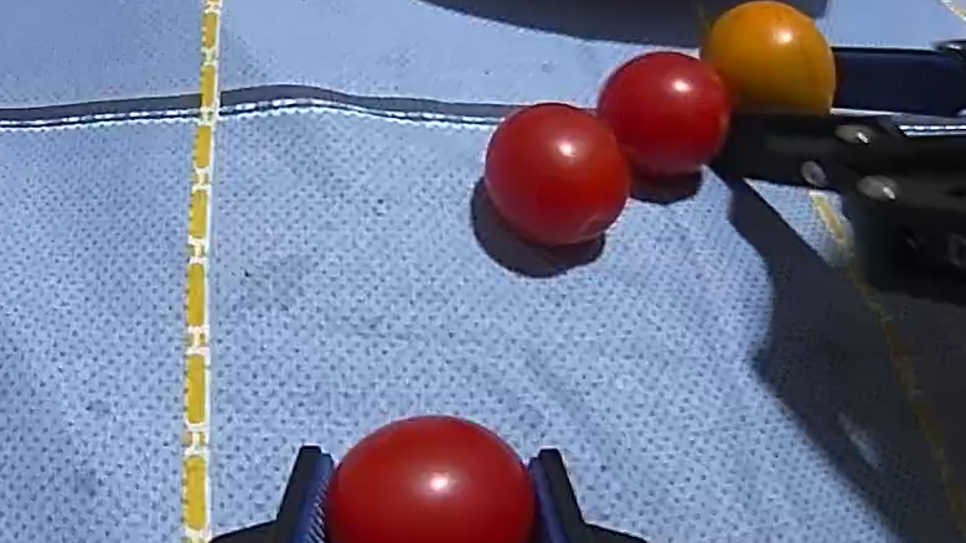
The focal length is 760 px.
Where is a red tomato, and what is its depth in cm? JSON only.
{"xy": [429, 507], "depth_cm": 10.1}
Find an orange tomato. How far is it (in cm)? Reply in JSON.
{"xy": [768, 55], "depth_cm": 16.9}
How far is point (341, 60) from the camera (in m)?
0.194
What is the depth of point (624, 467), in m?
0.135
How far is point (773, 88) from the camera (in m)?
0.170
